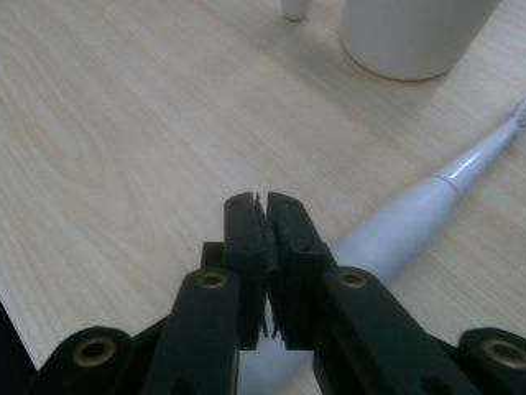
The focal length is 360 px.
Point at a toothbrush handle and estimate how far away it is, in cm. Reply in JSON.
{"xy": [385, 241], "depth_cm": 13.8}
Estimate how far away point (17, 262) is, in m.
0.16
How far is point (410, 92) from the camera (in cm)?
19.5
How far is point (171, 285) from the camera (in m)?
0.15
